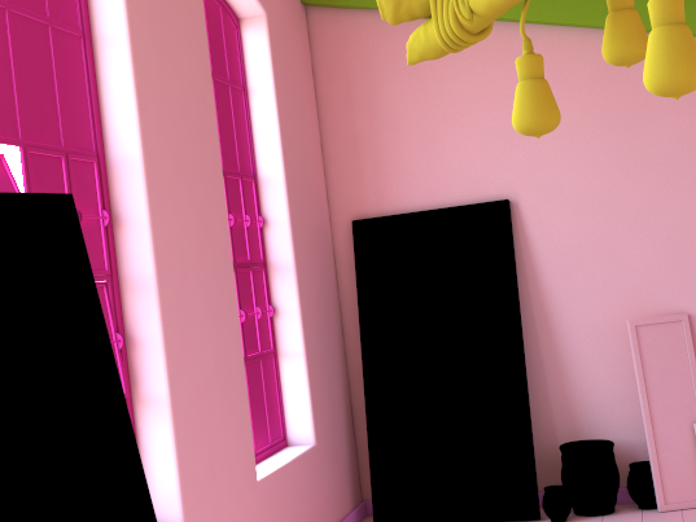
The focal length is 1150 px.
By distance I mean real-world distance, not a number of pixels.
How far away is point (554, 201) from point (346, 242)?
1.53 meters

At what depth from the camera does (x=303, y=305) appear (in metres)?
7.69

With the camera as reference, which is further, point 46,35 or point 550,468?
point 550,468

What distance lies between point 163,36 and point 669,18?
415 cm

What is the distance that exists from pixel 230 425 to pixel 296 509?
1.19m

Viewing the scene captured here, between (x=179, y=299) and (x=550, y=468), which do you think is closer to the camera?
(x=179, y=299)

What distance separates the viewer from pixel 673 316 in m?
8.00

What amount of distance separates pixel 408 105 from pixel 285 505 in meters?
3.18

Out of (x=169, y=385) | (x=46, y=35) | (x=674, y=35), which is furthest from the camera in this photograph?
(x=169, y=385)

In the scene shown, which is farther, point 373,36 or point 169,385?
point 373,36

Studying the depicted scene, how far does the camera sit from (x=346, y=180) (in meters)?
8.60

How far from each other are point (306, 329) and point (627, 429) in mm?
2366

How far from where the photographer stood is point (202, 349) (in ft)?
19.1

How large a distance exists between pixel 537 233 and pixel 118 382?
15.6 feet

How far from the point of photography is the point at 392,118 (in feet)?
27.9

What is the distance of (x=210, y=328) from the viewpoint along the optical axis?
5.96 m

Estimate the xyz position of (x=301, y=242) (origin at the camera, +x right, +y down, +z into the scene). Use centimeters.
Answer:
(-32, -12, 780)

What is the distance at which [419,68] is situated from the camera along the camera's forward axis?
27.8ft

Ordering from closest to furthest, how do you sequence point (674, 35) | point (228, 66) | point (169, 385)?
point (674, 35) < point (169, 385) < point (228, 66)

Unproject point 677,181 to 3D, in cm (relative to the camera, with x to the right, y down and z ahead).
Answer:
(223, -54, 805)

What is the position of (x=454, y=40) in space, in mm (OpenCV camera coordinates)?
(239, -500, 2640)

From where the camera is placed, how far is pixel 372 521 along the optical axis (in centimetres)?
837

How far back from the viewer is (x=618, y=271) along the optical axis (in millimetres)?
8148
